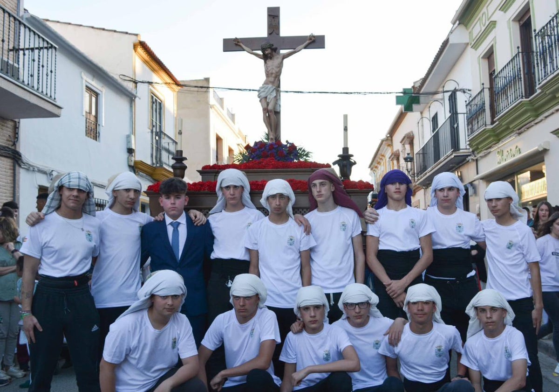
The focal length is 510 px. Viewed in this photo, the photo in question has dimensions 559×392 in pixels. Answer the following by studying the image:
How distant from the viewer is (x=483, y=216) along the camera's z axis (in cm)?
1408

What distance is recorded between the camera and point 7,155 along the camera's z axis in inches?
373

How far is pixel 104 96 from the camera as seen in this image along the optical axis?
45.4 feet

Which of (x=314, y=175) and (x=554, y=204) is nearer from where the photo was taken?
(x=314, y=175)

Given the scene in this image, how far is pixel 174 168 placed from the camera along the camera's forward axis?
663cm

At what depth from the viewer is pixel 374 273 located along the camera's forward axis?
3.98 metres

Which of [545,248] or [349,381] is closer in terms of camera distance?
[349,381]

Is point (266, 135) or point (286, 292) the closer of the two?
point (286, 292)

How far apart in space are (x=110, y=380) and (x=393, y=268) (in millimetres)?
2168

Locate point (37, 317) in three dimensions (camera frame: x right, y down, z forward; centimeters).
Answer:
(-164, 82, 342)

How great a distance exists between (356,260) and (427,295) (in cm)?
69

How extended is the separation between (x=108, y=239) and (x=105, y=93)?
11.2 meters

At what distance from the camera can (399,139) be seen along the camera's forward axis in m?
28.4

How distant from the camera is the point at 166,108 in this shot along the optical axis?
18.9m

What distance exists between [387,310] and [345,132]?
2.69m

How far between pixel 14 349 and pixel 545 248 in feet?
18.7

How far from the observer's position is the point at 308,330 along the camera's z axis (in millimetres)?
3766

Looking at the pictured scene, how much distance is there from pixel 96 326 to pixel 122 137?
12287mm

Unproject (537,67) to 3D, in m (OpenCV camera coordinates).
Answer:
(4.92, -2.44, 9.66)

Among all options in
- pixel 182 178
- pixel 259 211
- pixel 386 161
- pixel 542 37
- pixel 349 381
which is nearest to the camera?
pixel 349 381

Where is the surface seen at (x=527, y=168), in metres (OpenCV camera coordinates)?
(5.48, -0.60, 11.21)

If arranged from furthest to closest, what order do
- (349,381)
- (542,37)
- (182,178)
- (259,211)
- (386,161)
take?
(386,161), (542,37), (182,178), (259,211), (349,381)

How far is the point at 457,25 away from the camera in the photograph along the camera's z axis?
15.0m
